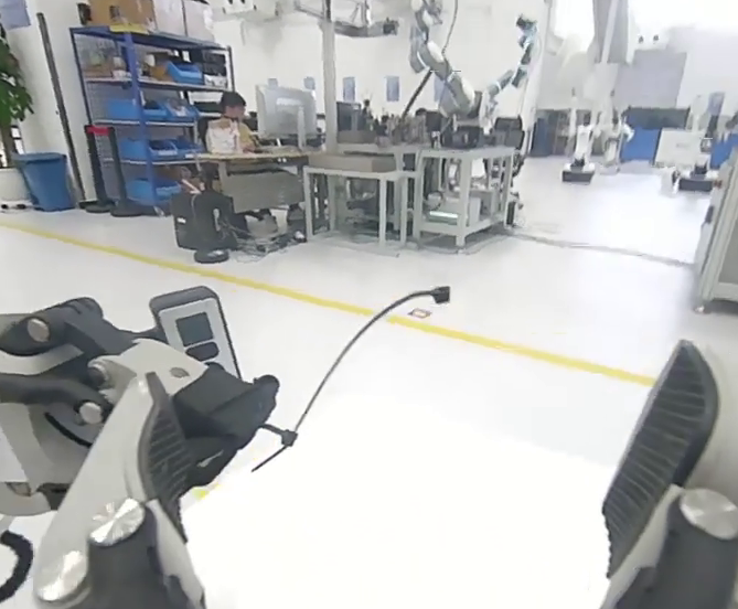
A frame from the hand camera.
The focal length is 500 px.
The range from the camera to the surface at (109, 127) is 482 centimeters.
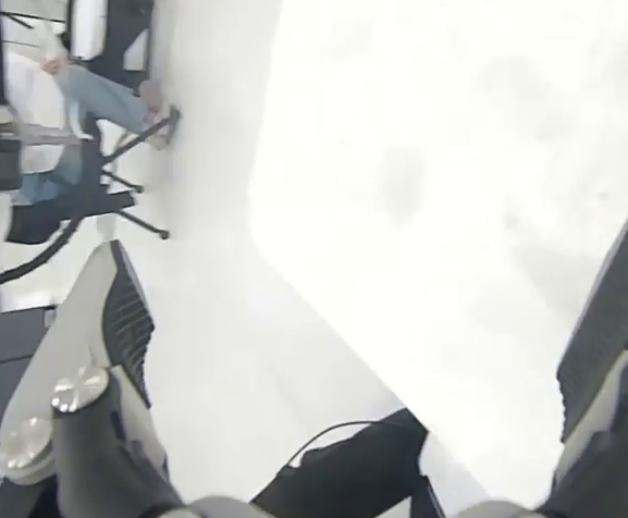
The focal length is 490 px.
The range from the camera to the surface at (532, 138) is 24 centimeters.
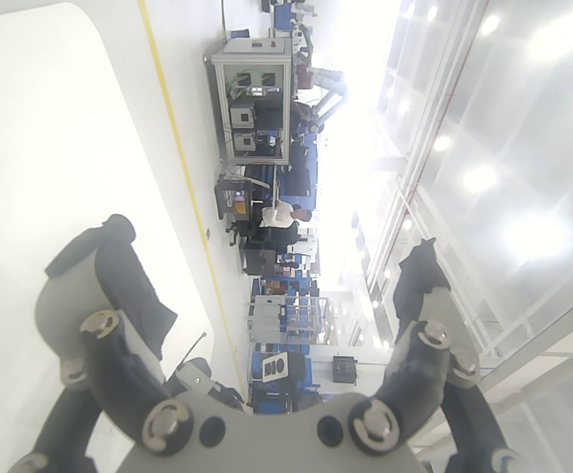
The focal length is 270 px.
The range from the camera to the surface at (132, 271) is 10 centimeters.
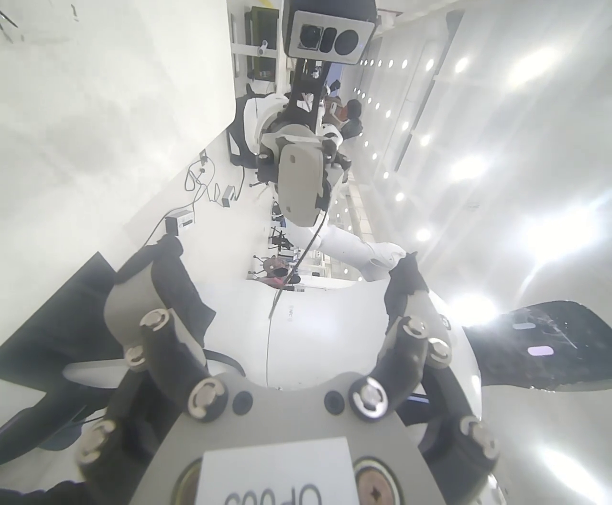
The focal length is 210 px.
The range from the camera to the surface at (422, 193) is 490 centimeters.
